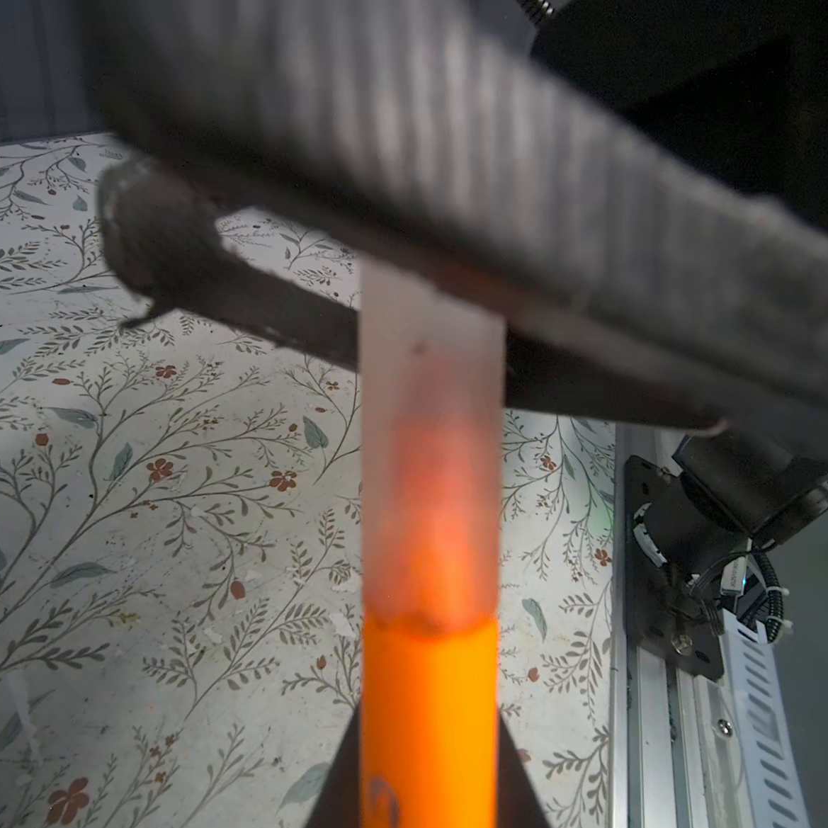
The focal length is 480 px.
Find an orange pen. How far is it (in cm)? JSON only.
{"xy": [401, 700], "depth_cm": 4.7}
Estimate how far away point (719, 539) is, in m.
0.34
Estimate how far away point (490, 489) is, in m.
0.05
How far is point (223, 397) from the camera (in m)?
0.36
